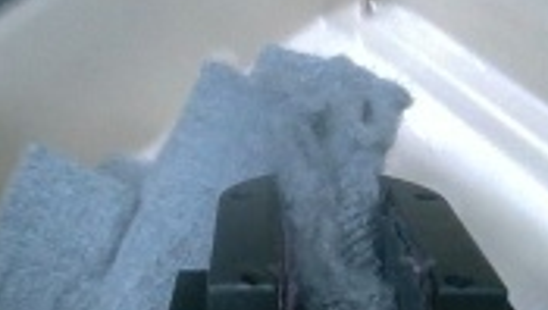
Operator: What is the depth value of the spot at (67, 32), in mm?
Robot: ~194 millimetres
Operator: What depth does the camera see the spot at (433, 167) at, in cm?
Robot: ~21.8 centimetres
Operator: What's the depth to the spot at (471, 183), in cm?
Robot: ~21.2 centimetres
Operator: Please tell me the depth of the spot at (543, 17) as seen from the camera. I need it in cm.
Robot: ~20.0 centimetres
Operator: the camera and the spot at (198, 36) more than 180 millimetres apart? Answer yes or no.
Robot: yes
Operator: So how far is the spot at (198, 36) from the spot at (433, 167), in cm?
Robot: ~8.7 centimetres
